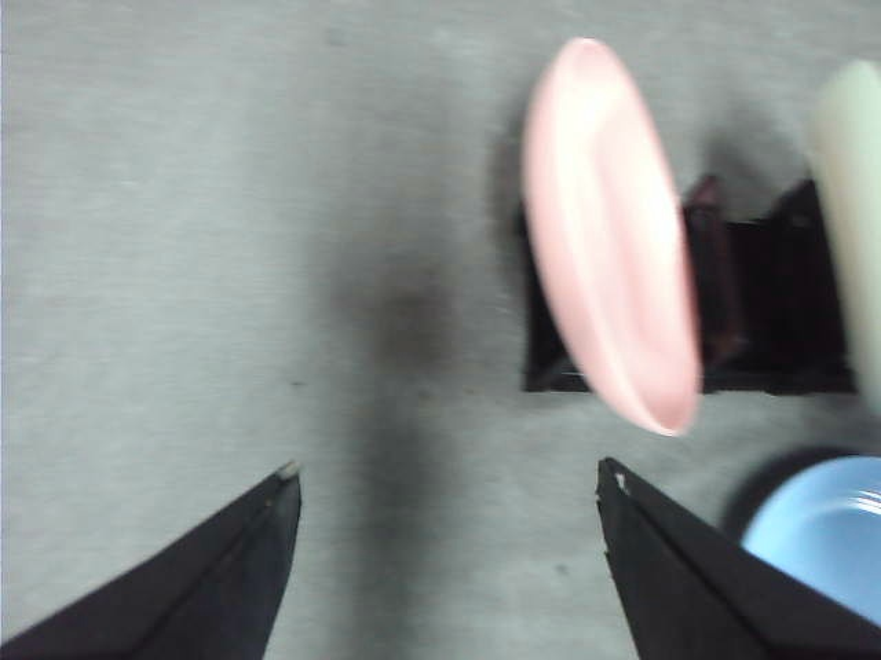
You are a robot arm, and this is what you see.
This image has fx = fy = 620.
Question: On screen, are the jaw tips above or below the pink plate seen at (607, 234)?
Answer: Below.

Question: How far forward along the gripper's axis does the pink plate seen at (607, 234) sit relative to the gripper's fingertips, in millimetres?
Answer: 262mm.

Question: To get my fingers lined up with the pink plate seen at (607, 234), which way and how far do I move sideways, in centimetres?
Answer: Right: 9.2cm.

